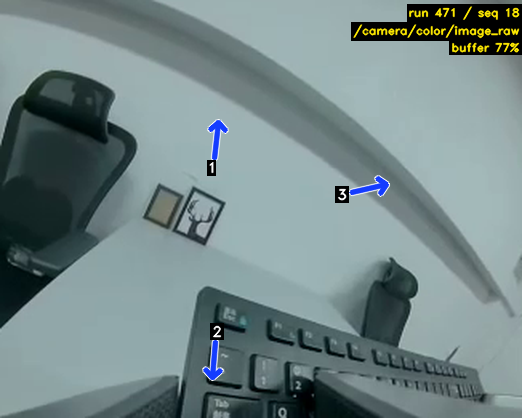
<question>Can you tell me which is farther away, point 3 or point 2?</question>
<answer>point 3</answer>
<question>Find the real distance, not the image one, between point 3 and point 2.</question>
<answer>35.6 inches</answer>
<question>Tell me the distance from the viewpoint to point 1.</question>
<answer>27.4 inches</answer>
